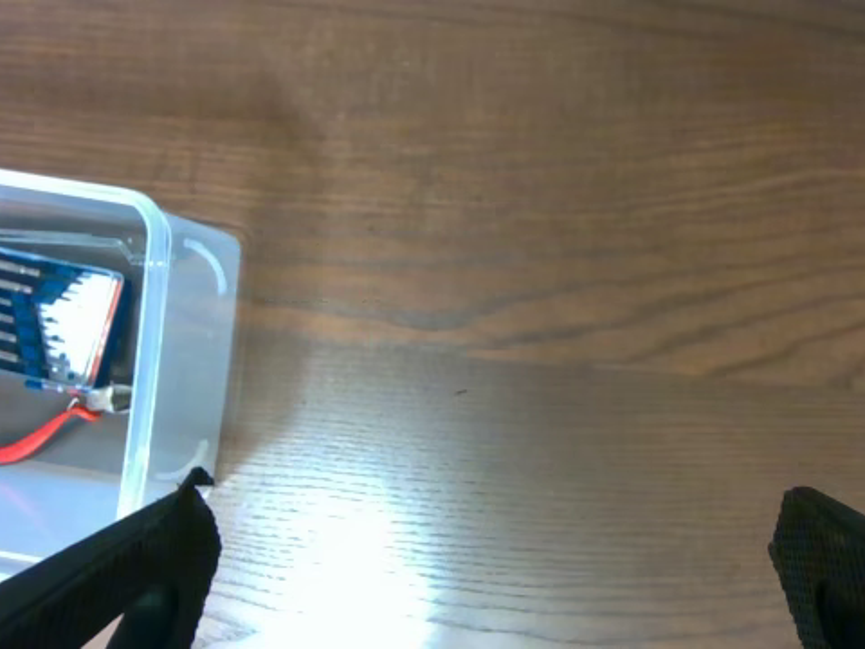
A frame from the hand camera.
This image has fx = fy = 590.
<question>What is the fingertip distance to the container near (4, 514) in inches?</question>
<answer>around 16.5 inches</answer>
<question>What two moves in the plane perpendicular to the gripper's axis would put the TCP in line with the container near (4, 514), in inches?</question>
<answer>left 12.1 inches, down 7.5 inches</answer>
